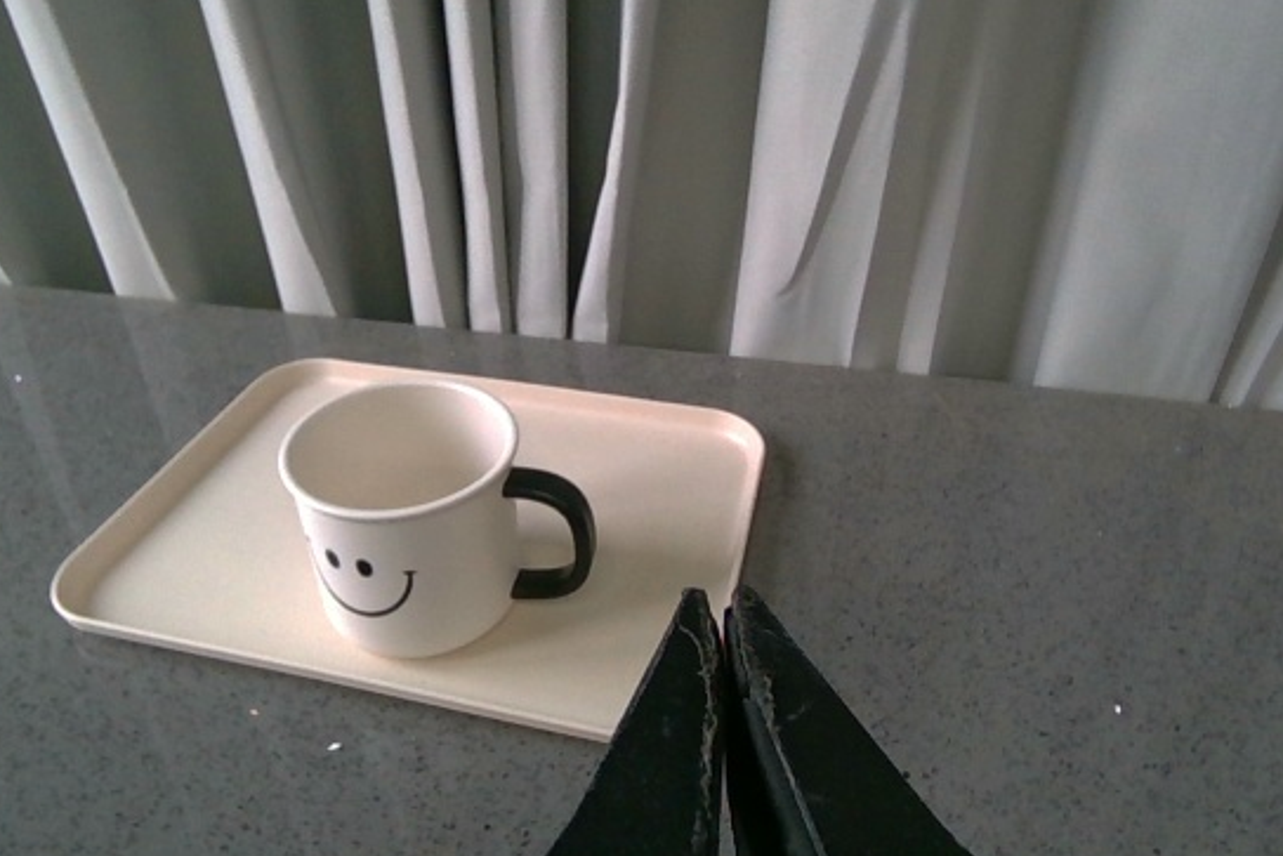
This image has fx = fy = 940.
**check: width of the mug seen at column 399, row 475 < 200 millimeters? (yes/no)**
yes

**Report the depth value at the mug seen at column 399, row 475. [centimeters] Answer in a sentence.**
Relative to the camera, the mug seen at column 399, row 475 sits at a depth of 42.4 centimeters.

